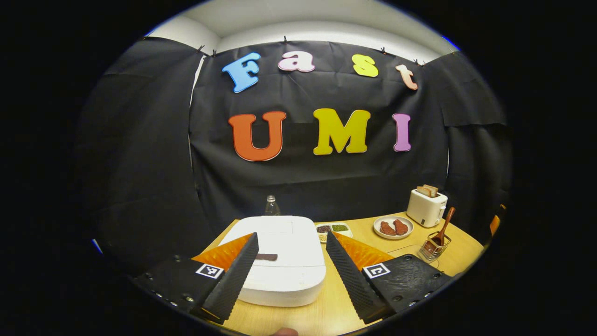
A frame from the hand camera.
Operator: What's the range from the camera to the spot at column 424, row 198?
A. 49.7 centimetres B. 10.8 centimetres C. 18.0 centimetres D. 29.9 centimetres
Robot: A.
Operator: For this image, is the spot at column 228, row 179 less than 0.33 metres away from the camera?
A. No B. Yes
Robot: A.
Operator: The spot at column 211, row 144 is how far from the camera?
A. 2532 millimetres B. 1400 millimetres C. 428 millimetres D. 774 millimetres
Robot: D.
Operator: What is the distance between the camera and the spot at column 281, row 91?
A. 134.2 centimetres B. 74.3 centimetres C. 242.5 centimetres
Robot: B.
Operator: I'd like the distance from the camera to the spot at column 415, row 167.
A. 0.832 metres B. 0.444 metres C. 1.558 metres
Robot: A.
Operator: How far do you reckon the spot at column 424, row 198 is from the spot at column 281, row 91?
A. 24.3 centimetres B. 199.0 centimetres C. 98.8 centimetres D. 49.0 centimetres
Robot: C.
